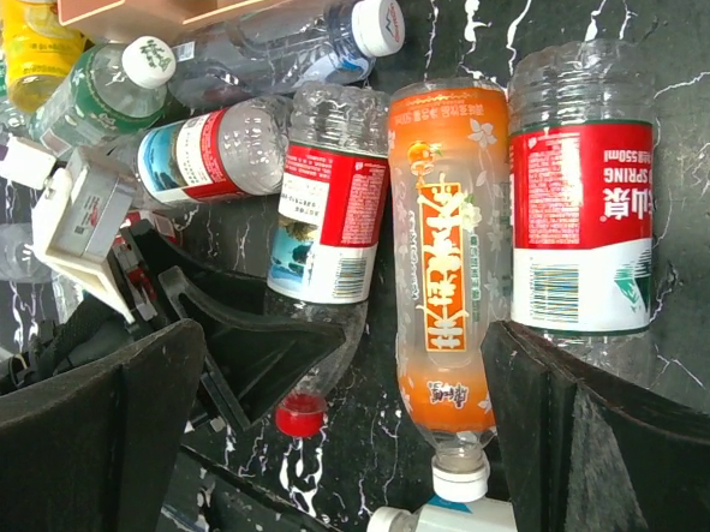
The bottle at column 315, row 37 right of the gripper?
No.
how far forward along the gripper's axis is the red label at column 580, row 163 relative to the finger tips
Looks like 9.0 cm.
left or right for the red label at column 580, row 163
Pretty sure it's right.
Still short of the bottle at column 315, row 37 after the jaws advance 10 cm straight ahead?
Yes.
